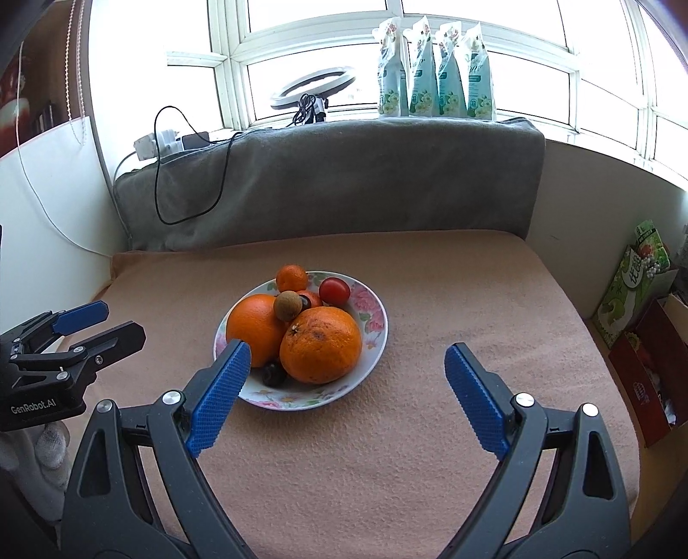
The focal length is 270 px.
Operator: Is the flowered plate less than 6.2 inches away from where the picture was taken? Yes or no? (Use 'missing' if it's out of view.)
Robot: no
Operator: Locate the peach-coloured blanket with one point. (Use 'missing' if it's out of view.)
Robot: (x=430, y=301)
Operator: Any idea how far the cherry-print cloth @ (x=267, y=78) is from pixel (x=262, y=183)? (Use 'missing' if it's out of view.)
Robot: missing
Operator: Compute the norm of the vector from the red cherry tomato @ (x=334, y=290) to pixel (x=222, y=95). (Use 'missing' if it's out of view.)
Robot: 44.1 inches
Operator: Pixel (x=317, y=293) is less than 30 inches from camera, true? Yes or no?
Robot: yes
